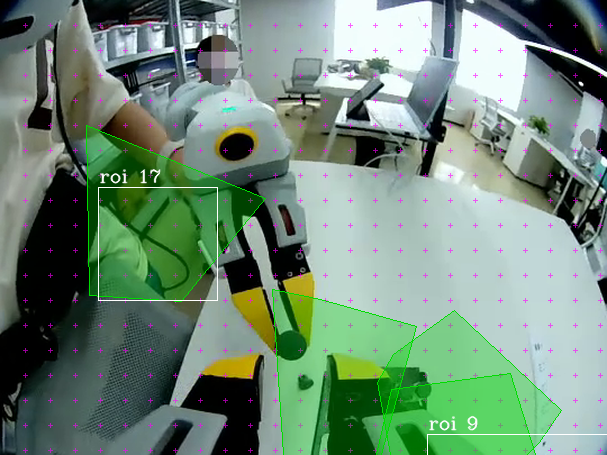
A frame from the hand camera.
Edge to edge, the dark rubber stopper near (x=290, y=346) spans 2 cm.
